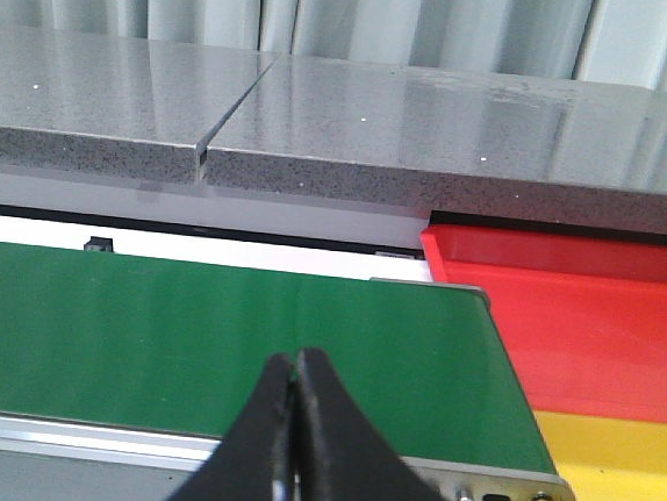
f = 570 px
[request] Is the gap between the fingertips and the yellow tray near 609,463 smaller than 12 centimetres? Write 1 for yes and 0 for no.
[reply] 0
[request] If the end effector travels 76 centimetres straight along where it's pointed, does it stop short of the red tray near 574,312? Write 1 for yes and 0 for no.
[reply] 0
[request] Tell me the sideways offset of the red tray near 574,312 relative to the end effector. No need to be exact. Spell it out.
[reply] right twenty-four centimetres
